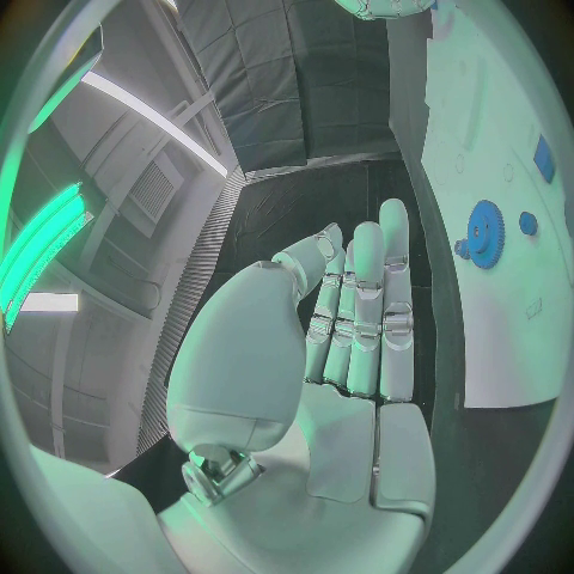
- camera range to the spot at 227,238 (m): 1.2
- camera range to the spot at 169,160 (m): 1.4
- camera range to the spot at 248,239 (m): 1.1
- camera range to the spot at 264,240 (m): 1.0
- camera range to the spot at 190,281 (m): 1.2
